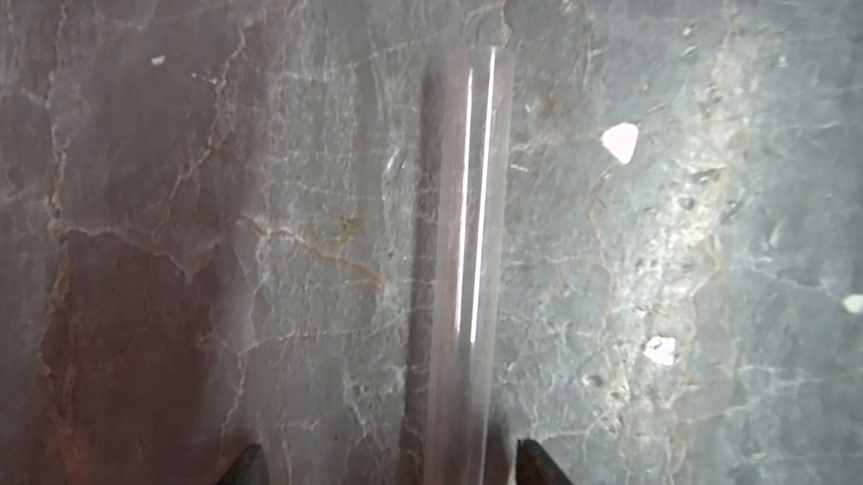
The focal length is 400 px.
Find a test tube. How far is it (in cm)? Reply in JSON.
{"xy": [478, 72], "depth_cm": 10.1}
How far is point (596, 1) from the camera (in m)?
0.097
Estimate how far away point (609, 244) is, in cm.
9.9
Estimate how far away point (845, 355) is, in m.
0.094
